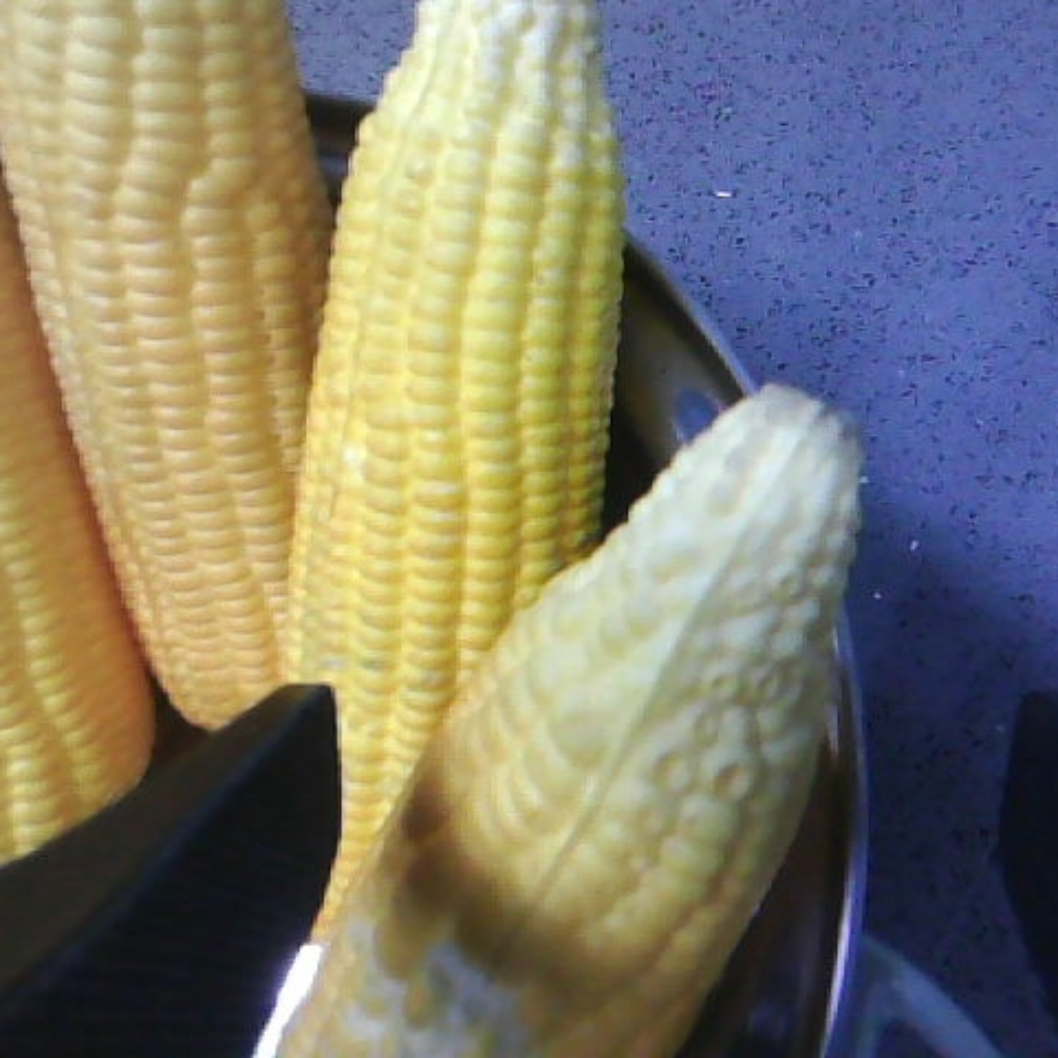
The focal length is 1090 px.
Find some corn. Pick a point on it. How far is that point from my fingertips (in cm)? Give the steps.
Where the fingertips would meet: pixel (689, 767), depth ≈ 12.0 cm
Corn: pixel (466, 369), depth ≈ 15.5 cm
Forward = object depth − fingertip depth = 15.5 − 12.0 = 3.5 cm
Right of the fingertips ≈ -3.2 cm
Down from the fingertips ≈ -4.8 cm
Total distance = √(forward² + right² + down²) = √(3.5² + (-3.2)² + (-4.8)²) = 6.7 cm
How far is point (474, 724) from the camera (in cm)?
13.2
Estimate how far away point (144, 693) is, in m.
0.216
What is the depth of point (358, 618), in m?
0.174
